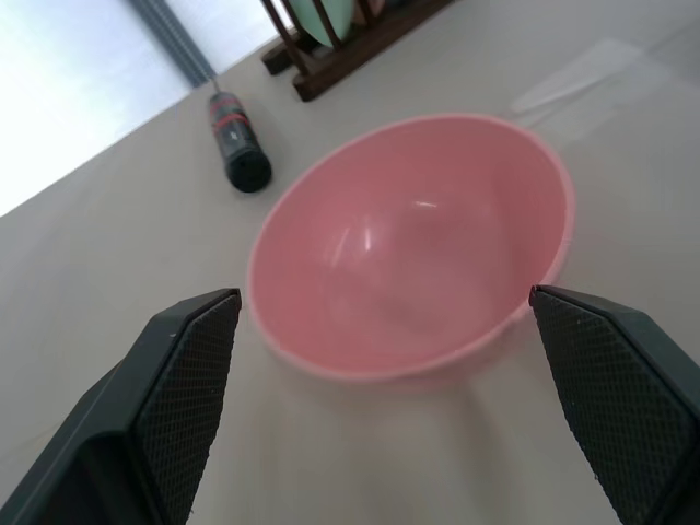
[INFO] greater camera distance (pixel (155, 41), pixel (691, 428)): pixel (155, 41)
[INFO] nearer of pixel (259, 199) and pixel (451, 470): pixel (451, 470)
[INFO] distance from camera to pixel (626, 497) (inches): 2.7
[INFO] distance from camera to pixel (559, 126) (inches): 10.4
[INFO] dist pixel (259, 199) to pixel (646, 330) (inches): 12.9
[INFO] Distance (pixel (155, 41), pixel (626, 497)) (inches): 32.1
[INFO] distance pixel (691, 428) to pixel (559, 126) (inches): 9.8
